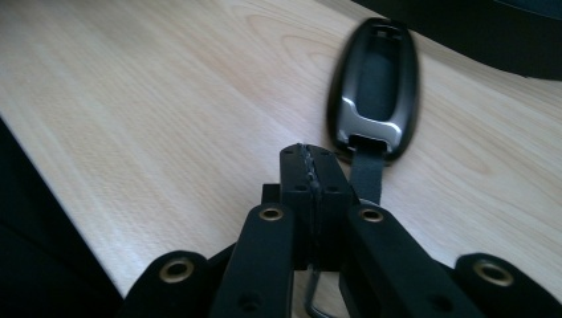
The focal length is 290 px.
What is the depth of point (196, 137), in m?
0.134
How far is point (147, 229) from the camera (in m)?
0.112
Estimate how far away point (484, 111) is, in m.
0.138
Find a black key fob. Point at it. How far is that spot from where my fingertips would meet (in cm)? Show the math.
Where the fingertips would meet: pixel (303, 175), depth: about 11.2 cm
Black key fob: pixel (373, 90), depth: about 12.6 cm
Forward = object depth - fingertip depth = 12.6 - 11.2 = 1.4 cm
Right of the fingertips: about 3.2 cm
Down from the fingertips: about -3.6 cm
Distance = sqrt(forward^2 + right^2 + down^2) = sqrt(1.4^2 + 3.2^2 + (-3.6)^2) = 5.0 cm
